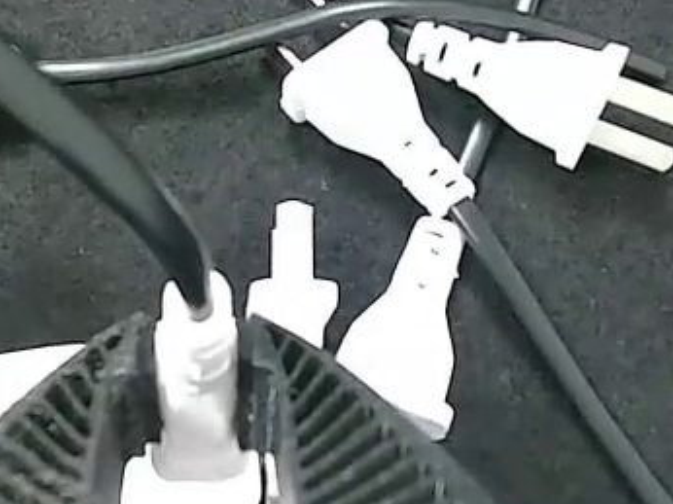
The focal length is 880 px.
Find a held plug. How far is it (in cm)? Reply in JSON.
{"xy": [191, 409], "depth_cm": 12.1}
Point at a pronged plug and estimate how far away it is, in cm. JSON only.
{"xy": [528, 78], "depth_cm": 16.0}
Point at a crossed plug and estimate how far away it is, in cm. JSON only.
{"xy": [362, 100], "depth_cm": 16.2}
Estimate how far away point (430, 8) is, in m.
0.17
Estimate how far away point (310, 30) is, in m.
0.17
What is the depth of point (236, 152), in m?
0.17
